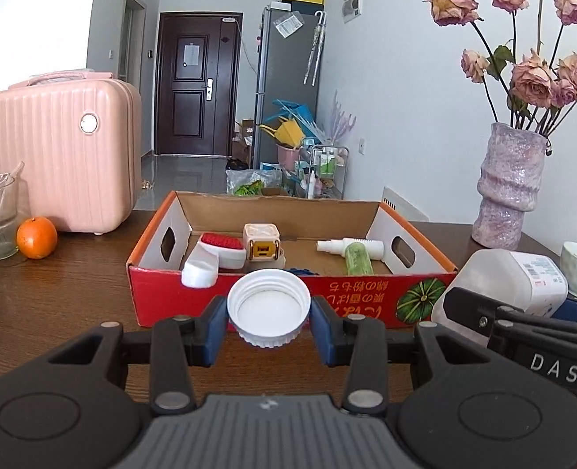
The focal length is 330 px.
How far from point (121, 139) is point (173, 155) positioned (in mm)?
4399

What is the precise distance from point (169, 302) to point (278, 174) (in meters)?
2.502

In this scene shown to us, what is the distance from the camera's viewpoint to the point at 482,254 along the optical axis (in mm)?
157

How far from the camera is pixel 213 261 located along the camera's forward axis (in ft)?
0.874

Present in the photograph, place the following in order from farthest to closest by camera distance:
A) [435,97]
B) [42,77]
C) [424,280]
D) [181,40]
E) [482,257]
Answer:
[181,40], [435,97], [42,77], [424,280], [482,257]

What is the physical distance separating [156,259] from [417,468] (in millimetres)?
324

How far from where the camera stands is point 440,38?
1010mm

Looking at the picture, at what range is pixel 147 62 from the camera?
352.9 cm

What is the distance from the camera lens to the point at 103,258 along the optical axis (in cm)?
39.7

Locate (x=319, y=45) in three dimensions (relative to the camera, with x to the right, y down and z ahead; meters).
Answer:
(0.298, -1.693, 2.619)

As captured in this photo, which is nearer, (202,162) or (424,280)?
(424,280)

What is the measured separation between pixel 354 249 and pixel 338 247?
31mm

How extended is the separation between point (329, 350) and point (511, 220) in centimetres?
59.8

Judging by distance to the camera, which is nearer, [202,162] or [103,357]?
[103,357]

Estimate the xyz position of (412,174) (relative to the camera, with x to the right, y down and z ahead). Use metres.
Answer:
(0.526, -0.249, 1.307)

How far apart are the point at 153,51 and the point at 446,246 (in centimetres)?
451.3

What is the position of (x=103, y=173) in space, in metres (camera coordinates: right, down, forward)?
(-0.257, -0.084, 0.402)

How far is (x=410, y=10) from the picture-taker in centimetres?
118.0

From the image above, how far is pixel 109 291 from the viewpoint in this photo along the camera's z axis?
13.13 inches

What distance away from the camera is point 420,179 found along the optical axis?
1254 mm

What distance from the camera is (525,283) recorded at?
0.452 feet

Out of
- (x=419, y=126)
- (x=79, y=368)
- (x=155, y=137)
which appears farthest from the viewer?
(x=155, y=137)

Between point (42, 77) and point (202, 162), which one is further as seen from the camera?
point (202, 162)
